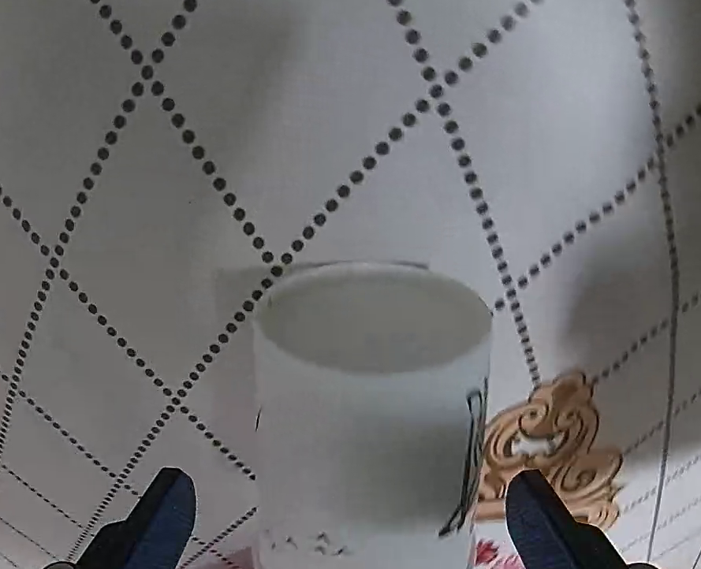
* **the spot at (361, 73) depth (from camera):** 0.108 meters
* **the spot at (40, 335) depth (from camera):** 0.145 meters
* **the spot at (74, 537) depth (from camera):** 0.227 meters
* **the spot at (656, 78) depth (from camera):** 0.107 meters
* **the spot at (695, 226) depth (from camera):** 0.135 meters
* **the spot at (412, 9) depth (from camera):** 0.099 meters
